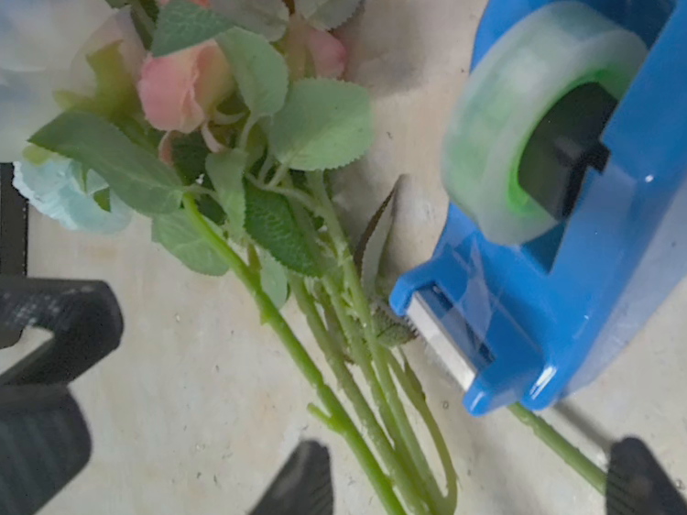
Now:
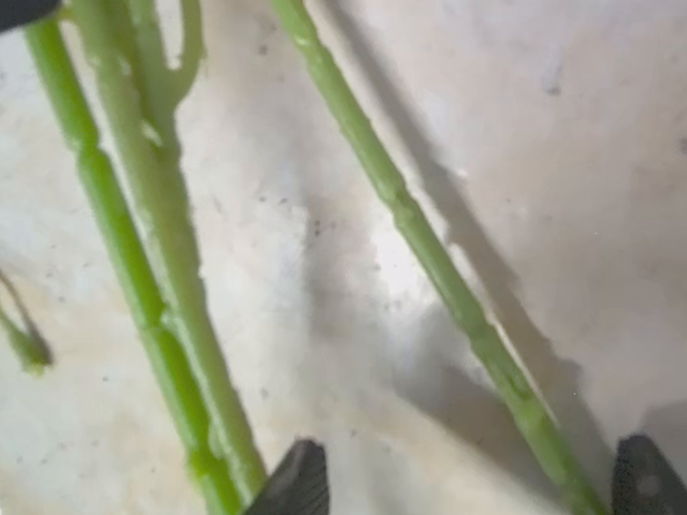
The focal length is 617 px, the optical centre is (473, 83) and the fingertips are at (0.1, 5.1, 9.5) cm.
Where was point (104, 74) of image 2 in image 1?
[417, 513]
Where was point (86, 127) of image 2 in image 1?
out of view
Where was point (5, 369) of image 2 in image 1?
out of view
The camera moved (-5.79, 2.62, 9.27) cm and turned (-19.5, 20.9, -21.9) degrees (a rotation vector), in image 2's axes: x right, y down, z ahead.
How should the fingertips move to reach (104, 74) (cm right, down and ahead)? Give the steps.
Match in image 1: (417, 513)
Lens distortion: small, but non-square pixels can throw off triangulation
Depth ≈ 9.6 cm
Right of the camera = (x - centre x) · depth / focal length = (104 - 473) · 9.6 / 617 = -5.7 cm
Down from the camera = (y - centre y) · depth / focal length = (74 - 83) · 9.6 / 617 = -0.1 cm
Offset = (right, down, depth) - fingertips = (-5.7, -0.1, 9.6) - (0.1, 5.1, 9.5) = (-5.8, -5.2, 0.1) cm
Between the fingers? no
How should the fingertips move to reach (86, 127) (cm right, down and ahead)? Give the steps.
Match in image 1: out of view, so can't triangulate
Depth ≈ 10.5 cm
Right of the camera = (x - centre x) · depth / focal length = (86 - 473) · 10.5 / 617 = -6.6 cm
Down from the camera = (y - centre y) · depth / focal length = (127 - 83) · 10.5 / 617 = 0.7 cm
Offset = (right, down, depth) - fingertips = (-6.6, 0.7, 10.5) - (0.1, 5.1, 9.5) = (-6.7, -4.4, 1.0) cm
Between the fingers? no
